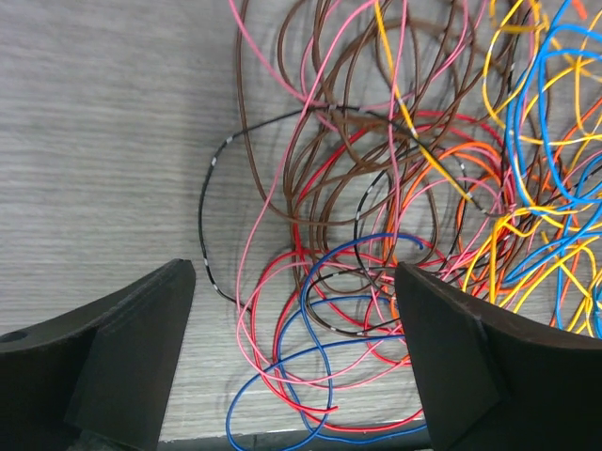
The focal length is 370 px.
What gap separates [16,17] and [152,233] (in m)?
0.09

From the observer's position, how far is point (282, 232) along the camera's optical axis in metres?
0.18

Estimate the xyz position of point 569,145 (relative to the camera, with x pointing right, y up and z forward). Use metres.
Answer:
(0.145, 0.045, 0.198)

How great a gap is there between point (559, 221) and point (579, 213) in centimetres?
1.7

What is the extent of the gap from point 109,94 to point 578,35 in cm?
22.1

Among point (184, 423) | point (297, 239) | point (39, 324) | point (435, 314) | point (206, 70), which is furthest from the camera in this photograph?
point (184, 423)

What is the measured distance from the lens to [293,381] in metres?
0.19

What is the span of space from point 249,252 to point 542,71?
15.5 cm

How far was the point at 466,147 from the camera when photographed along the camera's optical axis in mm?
175

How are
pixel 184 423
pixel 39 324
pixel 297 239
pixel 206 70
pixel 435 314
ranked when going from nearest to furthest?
1. pixel 39 324
2. pixel 435 314
3. pixel 206 70
4. pixel 297 239
5. pixel 184 423

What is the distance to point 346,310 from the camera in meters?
0.20

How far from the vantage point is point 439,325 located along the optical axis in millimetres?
103

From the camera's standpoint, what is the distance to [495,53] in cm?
17.5

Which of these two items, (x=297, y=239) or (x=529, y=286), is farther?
(x=529, y=286)

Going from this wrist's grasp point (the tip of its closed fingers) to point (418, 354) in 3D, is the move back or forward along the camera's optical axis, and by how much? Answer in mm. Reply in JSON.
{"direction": "back", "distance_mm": 28}

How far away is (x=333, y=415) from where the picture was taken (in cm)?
21.8

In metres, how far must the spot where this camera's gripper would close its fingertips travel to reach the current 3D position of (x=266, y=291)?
0.04

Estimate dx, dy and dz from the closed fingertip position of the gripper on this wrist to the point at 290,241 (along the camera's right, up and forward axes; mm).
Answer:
(-2, 12, 32)

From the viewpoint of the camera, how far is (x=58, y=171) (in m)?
0.15

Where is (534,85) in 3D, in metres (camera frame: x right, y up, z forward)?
(0.116, 0.071, 0.183)

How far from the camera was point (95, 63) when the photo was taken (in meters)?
0.14

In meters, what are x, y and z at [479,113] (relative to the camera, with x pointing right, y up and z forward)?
(0.088, 0.056, 0.181)

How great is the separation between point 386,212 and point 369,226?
0.01 meters

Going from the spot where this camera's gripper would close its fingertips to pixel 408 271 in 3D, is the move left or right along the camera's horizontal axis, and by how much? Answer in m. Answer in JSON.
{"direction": "right", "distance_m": 0.042}

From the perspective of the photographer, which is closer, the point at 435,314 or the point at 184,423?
the point at 435,314

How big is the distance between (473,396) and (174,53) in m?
0.16

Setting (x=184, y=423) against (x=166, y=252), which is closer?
(x=166, y=252)
